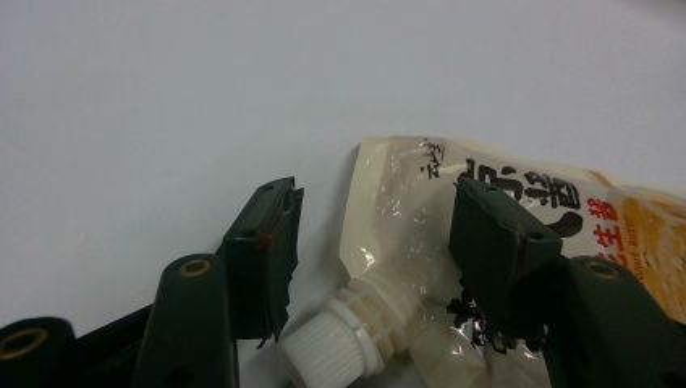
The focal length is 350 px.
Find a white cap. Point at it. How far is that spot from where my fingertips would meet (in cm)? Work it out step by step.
Where the fingertips would meet: at (373, 217), depth ~ 11.4 cm
White cap: at (332, 354), depth ~ 8.3 cm
Forward = object depth - fingertip depth = 8.3 - 11.4 = -3.1 cm
Right of the fingertips ~ -1.2 cm
Down from the fingertips ~ 3.1 cm
Distance = sqrt(forward**2 + right**2 + down**2) = sqrt((-3.1)**2 + (-1.2)**2 + 3.1**2) = 4.5 cm
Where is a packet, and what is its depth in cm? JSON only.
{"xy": [615, 219], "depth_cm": 10.2}
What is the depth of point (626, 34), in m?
0.184
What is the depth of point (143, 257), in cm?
10.8
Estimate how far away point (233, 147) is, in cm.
13.1
